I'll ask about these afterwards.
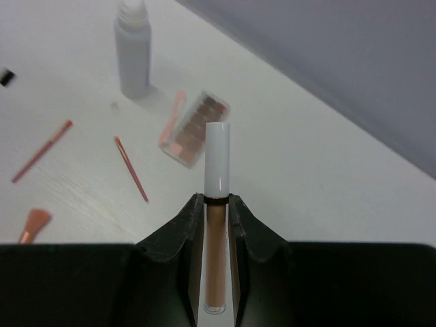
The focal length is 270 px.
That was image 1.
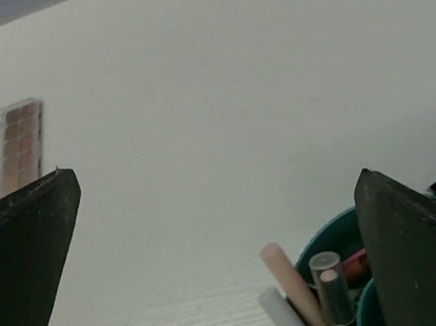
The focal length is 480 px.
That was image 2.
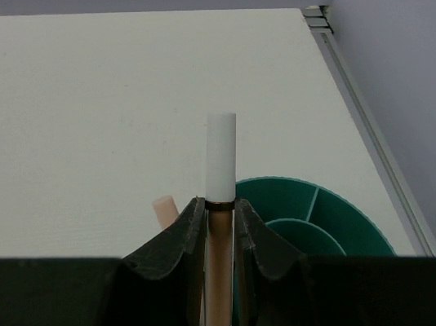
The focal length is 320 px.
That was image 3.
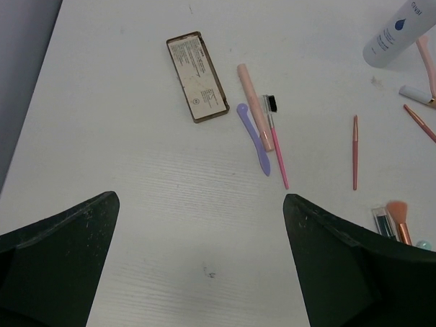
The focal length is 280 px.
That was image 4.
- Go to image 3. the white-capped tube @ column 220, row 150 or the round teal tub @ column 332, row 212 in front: The white-capped tube.
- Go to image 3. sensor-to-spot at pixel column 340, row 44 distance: 52.1 cm.
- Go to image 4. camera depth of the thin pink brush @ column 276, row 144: 38.3 cm.
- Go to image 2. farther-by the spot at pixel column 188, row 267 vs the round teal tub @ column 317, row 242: 11.7 cm.
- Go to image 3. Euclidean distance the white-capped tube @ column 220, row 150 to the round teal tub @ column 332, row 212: 12.3 cm.
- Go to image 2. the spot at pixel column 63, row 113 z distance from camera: 52.1 cm.
